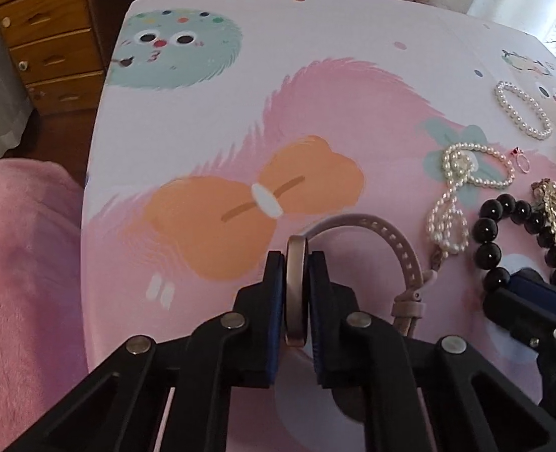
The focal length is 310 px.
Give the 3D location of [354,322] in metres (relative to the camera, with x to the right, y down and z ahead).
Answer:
(0.019, 0.025, 0.074)

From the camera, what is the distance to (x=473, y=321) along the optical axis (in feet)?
0.45

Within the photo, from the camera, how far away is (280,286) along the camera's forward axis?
0.315ft

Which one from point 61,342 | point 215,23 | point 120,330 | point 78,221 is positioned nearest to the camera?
point 120,330

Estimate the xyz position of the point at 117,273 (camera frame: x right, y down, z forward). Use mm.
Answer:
(-75, 25, 132)

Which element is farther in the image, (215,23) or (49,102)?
(49,102)

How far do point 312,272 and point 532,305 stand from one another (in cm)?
11.8

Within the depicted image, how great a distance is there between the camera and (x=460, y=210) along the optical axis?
164 mm

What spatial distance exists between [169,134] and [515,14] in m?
0.66

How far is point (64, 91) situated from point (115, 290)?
103.5 cm

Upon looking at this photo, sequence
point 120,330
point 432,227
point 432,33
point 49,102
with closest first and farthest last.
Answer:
point 120,330
point 432,227
point 432,33
point 49,102

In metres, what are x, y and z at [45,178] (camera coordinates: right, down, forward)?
(-0.334, -0.050, 0.348)

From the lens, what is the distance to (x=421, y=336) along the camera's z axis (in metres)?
0.13

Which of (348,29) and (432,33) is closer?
(348,29)

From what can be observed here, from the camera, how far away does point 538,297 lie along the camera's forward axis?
0.12 meters

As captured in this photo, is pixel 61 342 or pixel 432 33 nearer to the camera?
pixel 432 33

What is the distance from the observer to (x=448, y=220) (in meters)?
0.16

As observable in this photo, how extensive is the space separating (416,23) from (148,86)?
11.27 inches

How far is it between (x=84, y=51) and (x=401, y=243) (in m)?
0.98

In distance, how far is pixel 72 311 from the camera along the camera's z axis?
0.33 m

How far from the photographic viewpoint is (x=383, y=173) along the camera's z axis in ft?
0.56

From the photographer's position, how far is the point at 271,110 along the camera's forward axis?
181 mm

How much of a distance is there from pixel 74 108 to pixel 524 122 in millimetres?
1198
